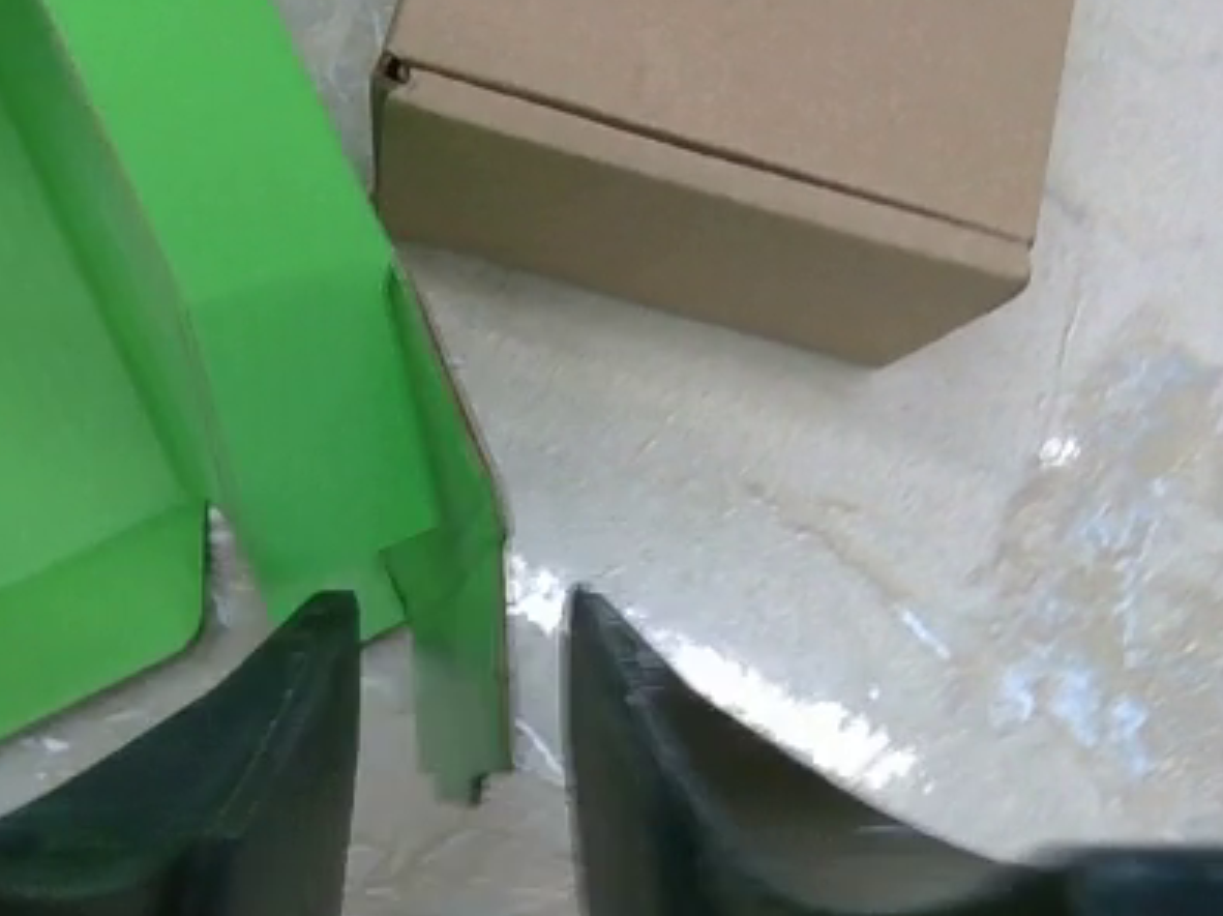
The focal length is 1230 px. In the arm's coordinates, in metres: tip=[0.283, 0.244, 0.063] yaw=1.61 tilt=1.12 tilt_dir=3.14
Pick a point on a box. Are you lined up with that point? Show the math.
Box: at (727, 41)
Spot straight below the gripper: (454, 619)
Offset right in the picture ≈ 0.037 m
Offset up in the picture ≈ 0.077 m
Picture right, in the arm's axes = (cos(yaw), sin(yaw)) = (cos(1.61), sin(1.61)) = (-0.039, 0.999)
Picture up, in the arm's axes = (-sin(yaw), cos(yaw)) = (-0.999, -0.039)
Move = offset right * picture right + offset up * picture up = 0.037 * (-0.039, 0.999) + 0.077 * (-0.999, -0.039) = (-0.078, 0.034) m
Goal = tip + move = (0.283, 0.244) + (-0.078, 0.034) = (0.205, 0.278) m
Length of the move = sqrt((-0.078)^2 + 0.034^2) = 0.085 m
Lined up (within 0.02 m)? 0.085 >= 0.02, so no
